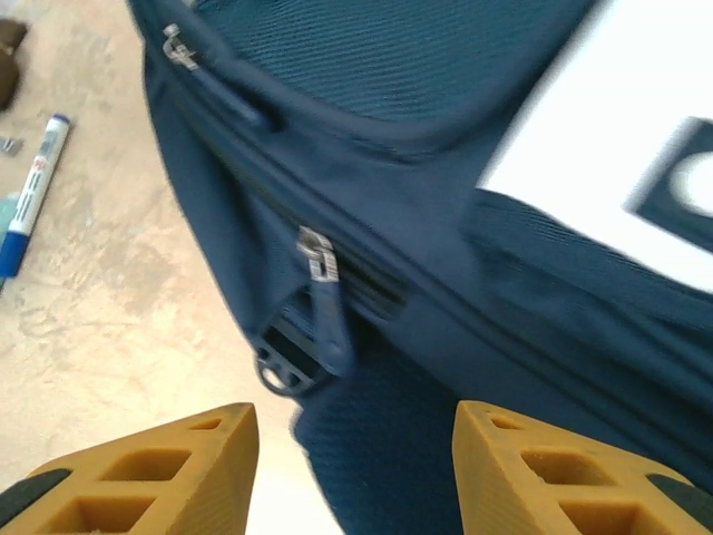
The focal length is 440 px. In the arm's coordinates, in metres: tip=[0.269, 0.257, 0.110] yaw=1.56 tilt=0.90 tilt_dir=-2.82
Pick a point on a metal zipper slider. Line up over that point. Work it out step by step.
Metal zipper slider: pixel (335, 350)
Where the gripper would land: (414, 434)
Gap right in the image ≈ -0.020 m
Gap up in the image ≈ 0.024 m
Image right, in the arm's axes = (cos(yaw), sin(yaw)) = (cos(1.56), sin(1.56)) = (0.011, 1.000)
Image up, in the arm's axes = (-sin(yaw), cos(yaw)) = (-1.000, 0.011)
Move = gap right × image right + gap up × image up = -0.020 × (0.011, 1.000) + 0.024 × (-1.000, 0.011) = (-0.024, -0.020) m
Goal = tip + move = (0.269, 0.257) + (-0.024, -0.020) = (0.245, 0.237) m
Length of the move = √((-0.024)² + (-0.020)²) = 0.031 m
Already lined up (within 0.02 m)? 0.031 ≥ 0.02, so no
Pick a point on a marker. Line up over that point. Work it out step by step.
Marker: pixel (40, 173)
Where the gripper would land: (414, 434)
Gap right in the image ≈ -0.314 m
Gap up in the image ≈ 0.201 m
Image right, in the arm's axes = (cos(yaw), sin(yaw)) = (cos(1.56), sin(1.56)) = (0.011, 1.000)
Image up, in the arm's axes = (-sin(yaw), cos(yaw)) = (-1.000, 0.011)
Move = gap right × image right + gap up × image up = -0.314 × (0.011, 1.000) + 0.201 × (-1.000, 0.011) = (-0.204, -0.312) m
Goal = tip + move = (0.269, 0.257) + (-0.204, -0.312) = (0.065, -0.055) m
Length of the move = √((-0.204)² + (-0.312)²) = 0.373 m
Already lined up (within 0.02 m)? 0.373 ≥ 0.02, so no
